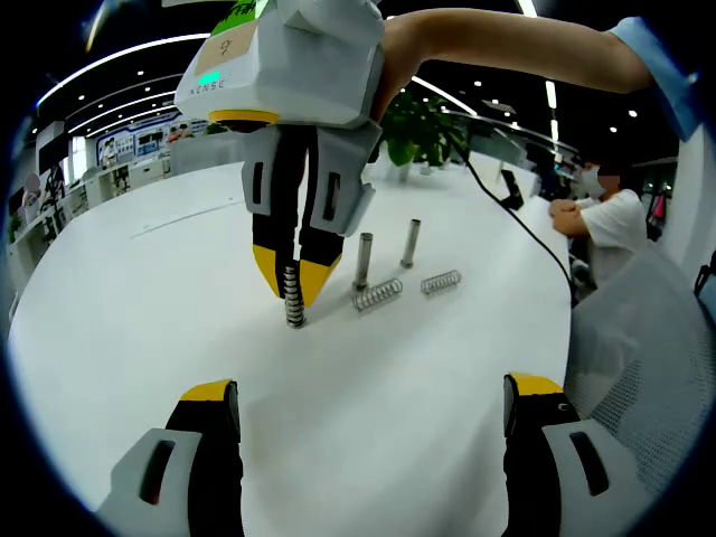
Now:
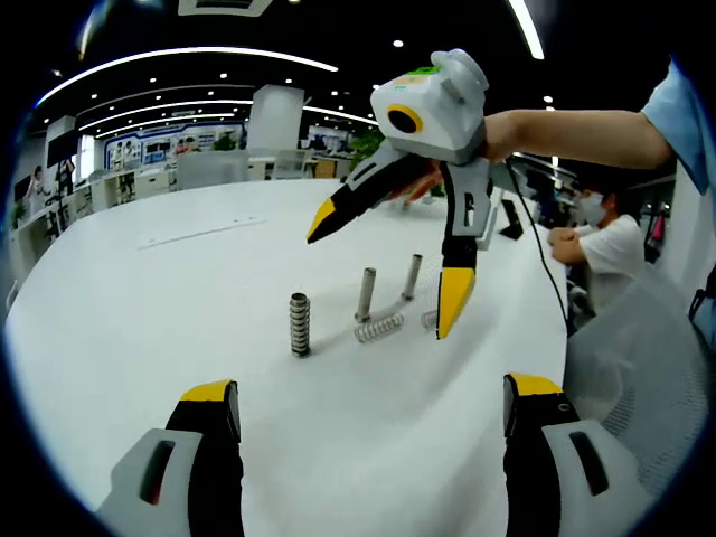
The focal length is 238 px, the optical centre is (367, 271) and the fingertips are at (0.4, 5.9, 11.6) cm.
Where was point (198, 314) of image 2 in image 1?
[193, 295]
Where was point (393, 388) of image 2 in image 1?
[393, 359]
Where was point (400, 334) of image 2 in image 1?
[399, 302]
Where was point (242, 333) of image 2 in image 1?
[237, 309]
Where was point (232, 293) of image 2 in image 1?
[226, 269]
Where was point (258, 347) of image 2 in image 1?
[254, 321]
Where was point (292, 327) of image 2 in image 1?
[286, 296]
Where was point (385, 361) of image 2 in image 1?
[384, 330]
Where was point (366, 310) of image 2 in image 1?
[363, 277]
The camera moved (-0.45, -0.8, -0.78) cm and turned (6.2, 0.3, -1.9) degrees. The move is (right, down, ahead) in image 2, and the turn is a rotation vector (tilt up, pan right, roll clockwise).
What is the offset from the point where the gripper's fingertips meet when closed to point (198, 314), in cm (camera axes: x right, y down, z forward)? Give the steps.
In image 1: (193, 295)
Lens distortion: too large to triangulate
Estimated depth ≈ 20.2 cm
Right of the camera ≈ -17.9 cm
Down from the camera ≈ 4.6 cm
From the fingertips = (right, down, depth) - fingertips = (-17.9, 4.6, 20.2) - (0.4, 5.9, 11.6) = (-18.3, -1.3, 8.6) cm
Between the fingers? no
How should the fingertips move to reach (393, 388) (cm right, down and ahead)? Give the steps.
In image 1: (393, 359)
Lens distortion: small
Corrected for the turn = (393, 359) rotated by (-6.2, -0.3, 1.9) degrees = (389, 390)
Disparity in x = 389 - 393 = -4 px, too small to triangulate
Estimated depth ≈ 17.5 cm
Right of the camera ≈ 2.1 cm
Down from the camera ≈ 9.5 cm
From the fingertips = (right, down, depth) - fingertips = (2.1, 9.5, 17.5) - (0.4, 5.9, 11.6) = (1.7, 3.6, 5.9) cm
Between the fingers? no
